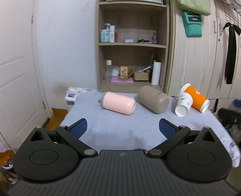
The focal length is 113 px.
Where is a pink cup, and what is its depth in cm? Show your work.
Position in the image: (119, 102)
Edges: (100, 98), (135, 108)
Size in pixels = √((135 - 100)² + (108 - 98)²) = 36 px
Physical size ≈ 12.4 cm
Distance from the camera = focal length · physical size / size in pixels = 113 · 12.4 / 36 = 38.9 cm
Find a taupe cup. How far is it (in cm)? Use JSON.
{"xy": [152, 99], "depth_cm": 37.7}
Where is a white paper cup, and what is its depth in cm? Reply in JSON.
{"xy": [183, 104], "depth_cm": 35.4}
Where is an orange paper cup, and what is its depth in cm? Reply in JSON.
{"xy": [195, 97], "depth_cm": 39.7}
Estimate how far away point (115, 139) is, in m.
0.28
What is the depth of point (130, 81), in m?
0.88
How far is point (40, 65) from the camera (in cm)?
108.1
